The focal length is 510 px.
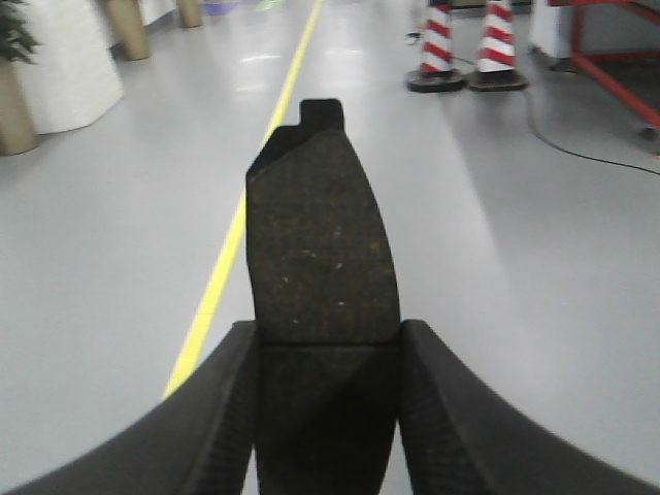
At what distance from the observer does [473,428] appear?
0.08m

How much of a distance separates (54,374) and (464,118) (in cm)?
238.8

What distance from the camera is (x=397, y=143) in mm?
2699

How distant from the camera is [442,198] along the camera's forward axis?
2.19m

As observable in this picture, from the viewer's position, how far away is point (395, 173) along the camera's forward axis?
94.96 inches

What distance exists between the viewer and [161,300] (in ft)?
5.69

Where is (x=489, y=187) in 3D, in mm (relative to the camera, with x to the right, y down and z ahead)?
(710, -192, 2249)

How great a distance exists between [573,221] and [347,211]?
208.3cm

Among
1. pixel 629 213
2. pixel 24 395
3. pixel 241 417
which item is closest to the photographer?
pixel 241 417

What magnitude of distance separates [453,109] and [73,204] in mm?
2124

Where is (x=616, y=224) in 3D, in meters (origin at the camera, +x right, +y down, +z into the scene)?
(1.086, -0.024, 1.936)

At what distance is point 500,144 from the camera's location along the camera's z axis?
2600 mm

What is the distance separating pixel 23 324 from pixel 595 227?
204.3 cm

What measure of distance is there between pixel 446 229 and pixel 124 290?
121.0cm

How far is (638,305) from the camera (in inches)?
61.62

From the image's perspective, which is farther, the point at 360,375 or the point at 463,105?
the point at 463,105

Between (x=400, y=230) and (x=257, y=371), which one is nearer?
(x=257, y=371)

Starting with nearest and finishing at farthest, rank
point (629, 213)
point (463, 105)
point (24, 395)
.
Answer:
point (24, 395) → point (629, 213) → point (463, 105)

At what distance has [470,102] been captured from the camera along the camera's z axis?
3131 mm

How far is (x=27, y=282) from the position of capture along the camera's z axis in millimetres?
1888

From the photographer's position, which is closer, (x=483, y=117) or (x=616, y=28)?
(x=483, y=117)

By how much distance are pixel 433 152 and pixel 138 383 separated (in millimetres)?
1771

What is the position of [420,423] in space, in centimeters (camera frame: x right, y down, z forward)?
(1.8, 3.9, 10.3)
